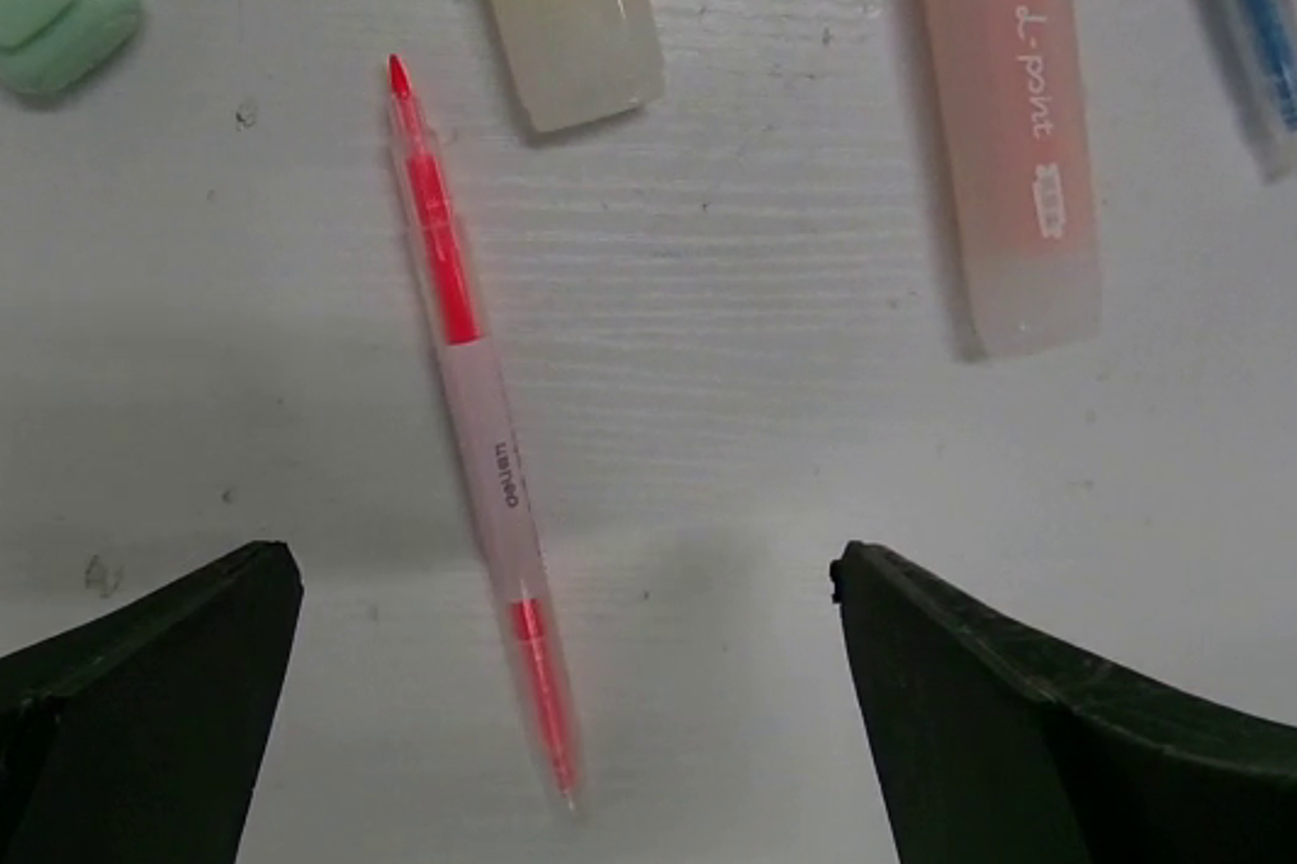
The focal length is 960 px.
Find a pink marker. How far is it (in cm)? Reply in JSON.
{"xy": [468, 358], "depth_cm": 15.9}
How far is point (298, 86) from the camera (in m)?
0.148
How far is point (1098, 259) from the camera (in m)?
0.177
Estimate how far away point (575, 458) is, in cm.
17.4
